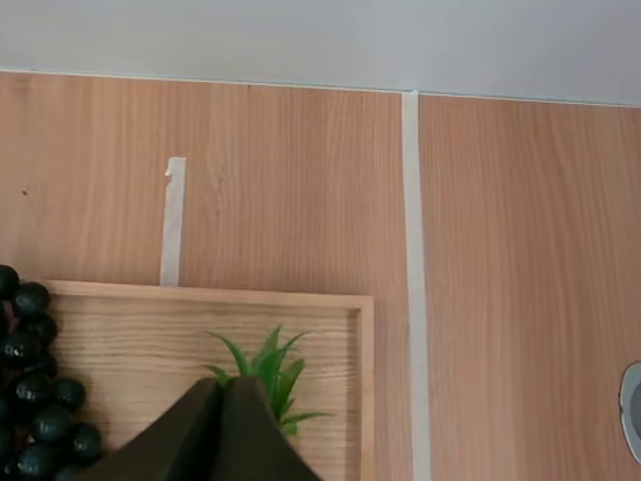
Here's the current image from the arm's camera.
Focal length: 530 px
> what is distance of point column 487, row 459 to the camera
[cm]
34.1
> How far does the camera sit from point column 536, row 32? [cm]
32.5
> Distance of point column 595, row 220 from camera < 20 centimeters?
nope
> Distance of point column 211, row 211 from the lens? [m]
0.356
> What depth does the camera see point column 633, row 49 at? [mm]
343
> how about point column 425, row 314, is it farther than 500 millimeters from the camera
nope
